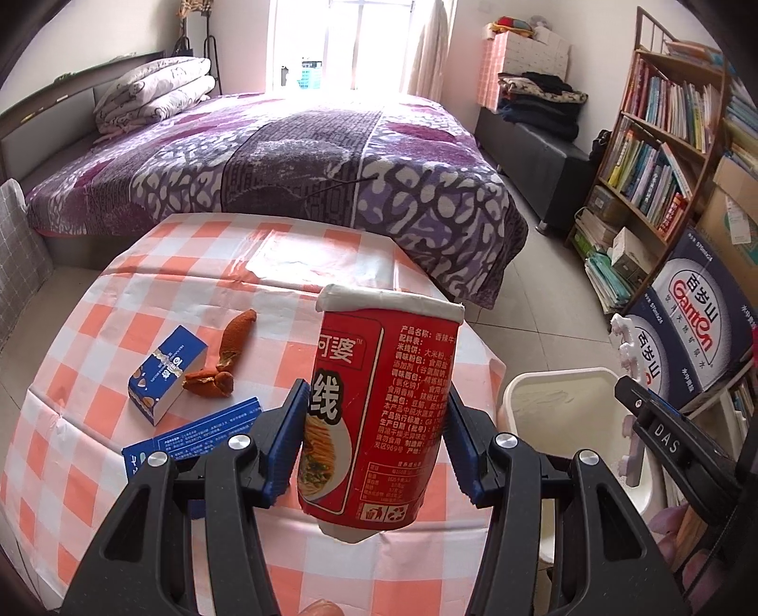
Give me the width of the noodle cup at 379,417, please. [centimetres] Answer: 4.6 cm
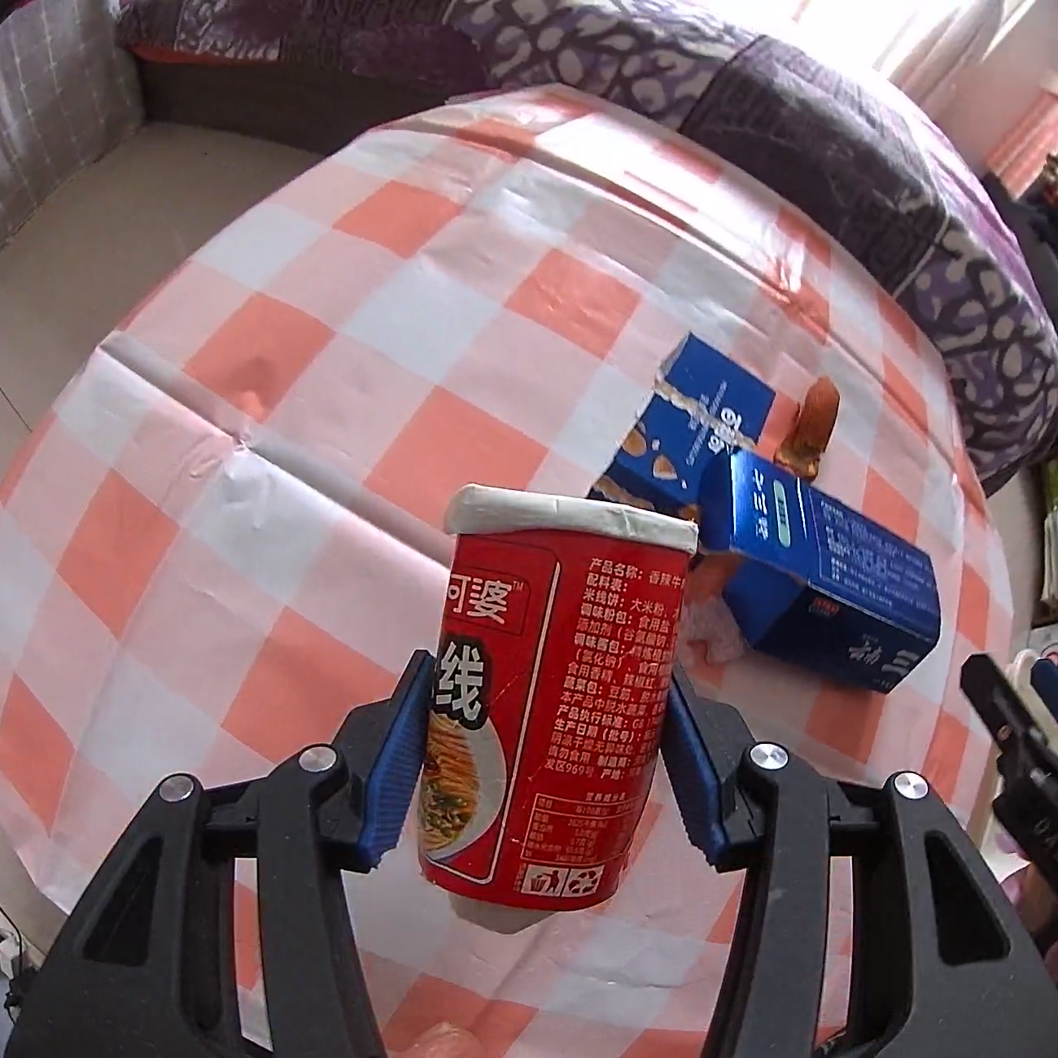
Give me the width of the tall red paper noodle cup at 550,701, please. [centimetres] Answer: 4.7 cm
